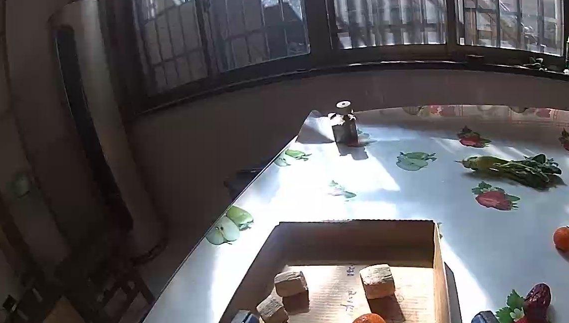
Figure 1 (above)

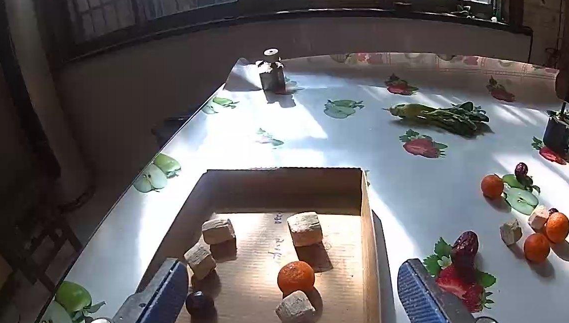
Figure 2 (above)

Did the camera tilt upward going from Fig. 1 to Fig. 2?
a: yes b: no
b
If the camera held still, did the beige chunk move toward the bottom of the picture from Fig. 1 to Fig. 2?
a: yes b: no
b
